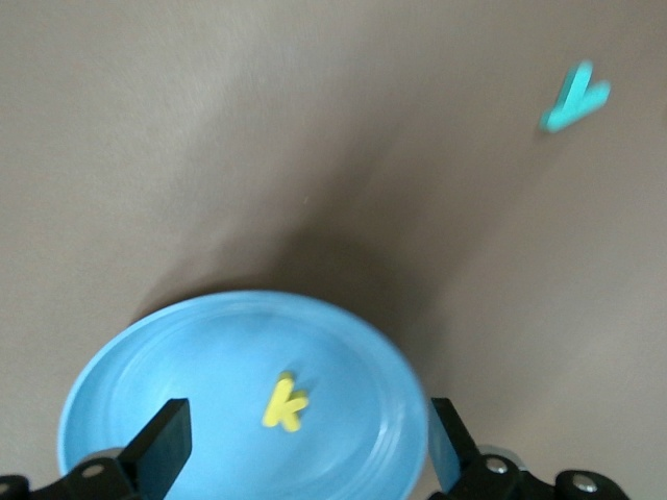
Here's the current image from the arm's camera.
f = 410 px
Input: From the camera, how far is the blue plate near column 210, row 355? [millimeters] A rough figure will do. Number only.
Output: 221
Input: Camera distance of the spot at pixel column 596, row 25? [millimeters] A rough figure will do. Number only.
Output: 203
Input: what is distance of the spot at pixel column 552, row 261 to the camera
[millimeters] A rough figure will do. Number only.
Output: 239
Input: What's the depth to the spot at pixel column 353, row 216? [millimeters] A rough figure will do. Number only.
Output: 216
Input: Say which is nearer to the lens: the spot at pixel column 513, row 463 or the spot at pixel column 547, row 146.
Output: spot at pixel column 513, row 463
